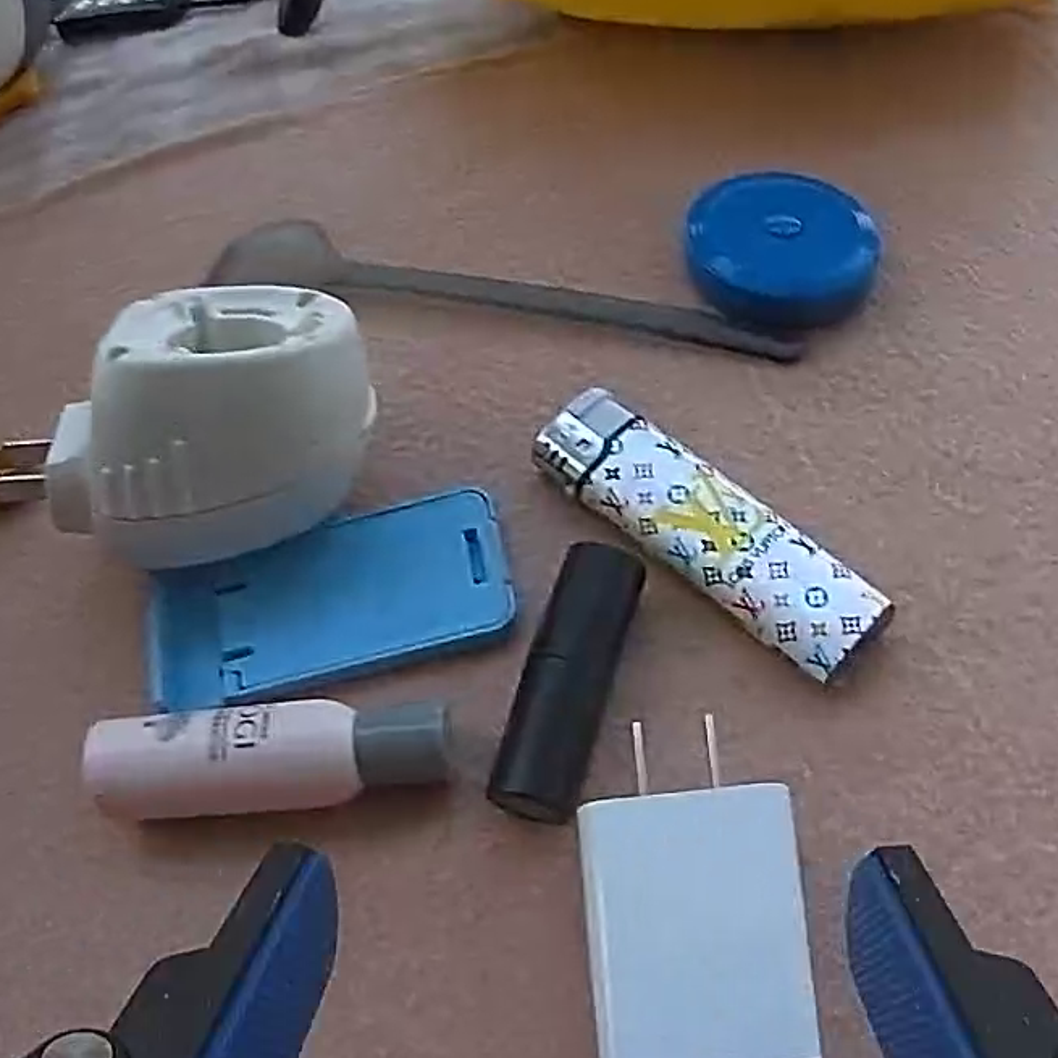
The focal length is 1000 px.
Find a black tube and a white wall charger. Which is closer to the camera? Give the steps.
Black tube: pixel (543, 761), depth: about 17.3 cm
White wall charger: pixel (695, 906), depth: about 15.0 cm
Depths: 15.0 < 17.3
Answer: white wall charger
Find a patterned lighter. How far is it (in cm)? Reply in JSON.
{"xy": [604, 454], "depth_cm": 20.6}
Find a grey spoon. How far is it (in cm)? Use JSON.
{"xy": [291, 251], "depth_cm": 25.3}
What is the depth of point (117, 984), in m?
0.17
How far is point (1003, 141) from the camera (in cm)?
26.6
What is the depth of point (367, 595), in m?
0.20
